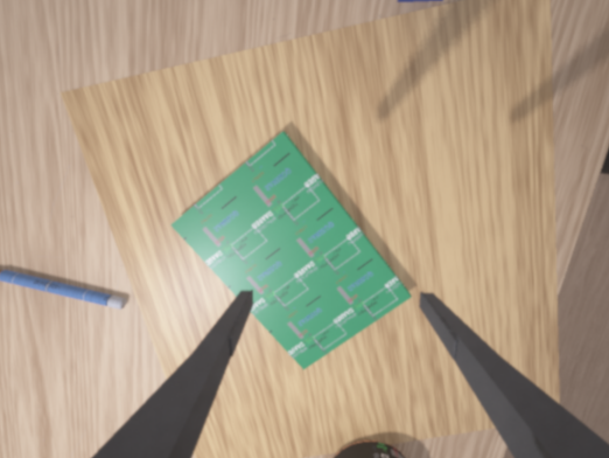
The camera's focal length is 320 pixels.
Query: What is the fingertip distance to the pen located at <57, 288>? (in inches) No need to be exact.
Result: approx. 11 inches
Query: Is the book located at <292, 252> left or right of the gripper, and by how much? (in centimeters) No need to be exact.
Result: left 3 centimeters
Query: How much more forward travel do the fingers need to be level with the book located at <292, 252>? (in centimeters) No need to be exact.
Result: approx. 12 centimeters
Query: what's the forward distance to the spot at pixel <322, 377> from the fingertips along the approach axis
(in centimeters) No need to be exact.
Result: approx. 13 centimeters
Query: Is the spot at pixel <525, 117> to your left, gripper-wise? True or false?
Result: false
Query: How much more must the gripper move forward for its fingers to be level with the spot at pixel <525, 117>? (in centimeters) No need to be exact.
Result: approx. 13 centimeters
